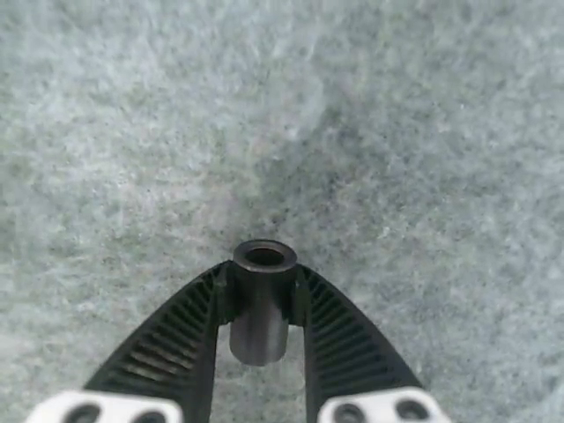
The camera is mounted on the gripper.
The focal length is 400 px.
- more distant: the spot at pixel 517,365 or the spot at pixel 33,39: the spot at pixel 517,365
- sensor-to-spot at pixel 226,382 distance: 13.8 centimetres
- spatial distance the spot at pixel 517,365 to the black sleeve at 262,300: 9.9 centimetres
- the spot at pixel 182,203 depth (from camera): 13.0 centimetres
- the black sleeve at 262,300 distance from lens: 11.3 centimetres
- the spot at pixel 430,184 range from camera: 13.1 centimetres
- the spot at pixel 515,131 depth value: 12.9 centimetres
